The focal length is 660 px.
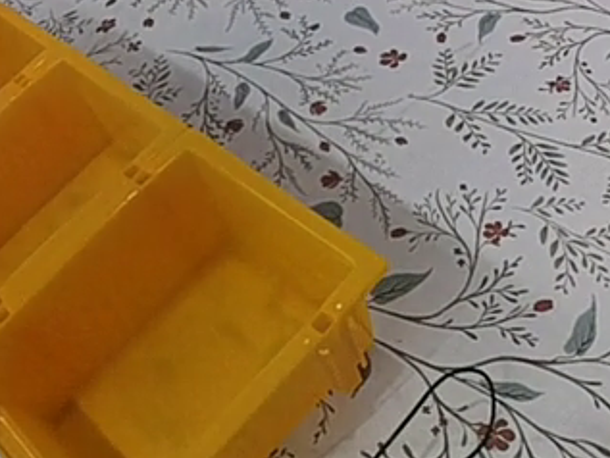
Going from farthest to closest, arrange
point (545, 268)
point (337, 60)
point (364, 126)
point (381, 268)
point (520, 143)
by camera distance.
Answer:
point (337, 60), point (364, 126), point (520, 143), point (545, 268), point (381, 268)

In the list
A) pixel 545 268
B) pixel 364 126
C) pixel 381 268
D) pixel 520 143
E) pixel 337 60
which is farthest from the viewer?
pixel 337 60

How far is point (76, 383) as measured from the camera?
31.6 centimetres

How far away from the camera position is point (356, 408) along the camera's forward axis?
0.30 metres

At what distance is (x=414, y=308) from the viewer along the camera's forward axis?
0.32m

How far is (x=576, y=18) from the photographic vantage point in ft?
1.31

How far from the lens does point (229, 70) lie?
0.43m

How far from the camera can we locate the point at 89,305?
29.6 cm

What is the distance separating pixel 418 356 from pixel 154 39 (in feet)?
1.01

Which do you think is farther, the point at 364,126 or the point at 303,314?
the point at 364,126

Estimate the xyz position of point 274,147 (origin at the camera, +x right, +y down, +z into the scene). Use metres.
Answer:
(-0.018, -0.049, 0.389)

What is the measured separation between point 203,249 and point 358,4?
219 mm

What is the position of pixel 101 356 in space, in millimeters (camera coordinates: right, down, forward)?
(-104, 66, 321)

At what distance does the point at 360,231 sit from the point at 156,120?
0.12 m

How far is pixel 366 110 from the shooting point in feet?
1.28

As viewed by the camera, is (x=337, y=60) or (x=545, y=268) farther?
(x=337, y=60)

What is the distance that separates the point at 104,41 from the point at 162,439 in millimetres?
318

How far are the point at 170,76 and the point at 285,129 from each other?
105 millimetres

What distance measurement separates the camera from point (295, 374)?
242 millimetres

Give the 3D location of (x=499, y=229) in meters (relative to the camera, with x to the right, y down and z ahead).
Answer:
(0.101, 0.001, 0.331)

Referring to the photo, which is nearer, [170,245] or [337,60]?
[170,245]

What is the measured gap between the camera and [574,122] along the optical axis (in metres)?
0.36

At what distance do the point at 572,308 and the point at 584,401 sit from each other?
0.05m
